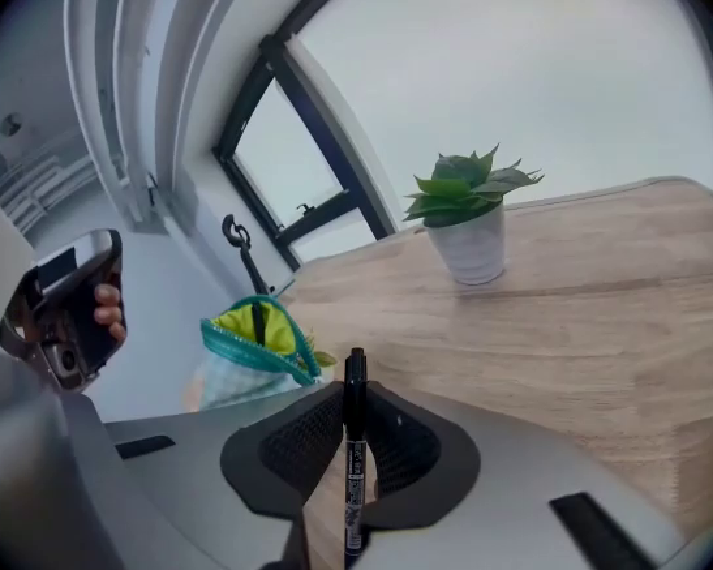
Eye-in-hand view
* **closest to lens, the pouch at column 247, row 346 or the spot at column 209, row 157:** The pouch at column 247, row 346
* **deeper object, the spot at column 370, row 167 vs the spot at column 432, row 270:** The spot at column 370, row 167
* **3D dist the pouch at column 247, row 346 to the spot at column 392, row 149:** 35.7 inches
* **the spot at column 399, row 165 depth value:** 30.4 inches
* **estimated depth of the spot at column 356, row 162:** 31.4 inches
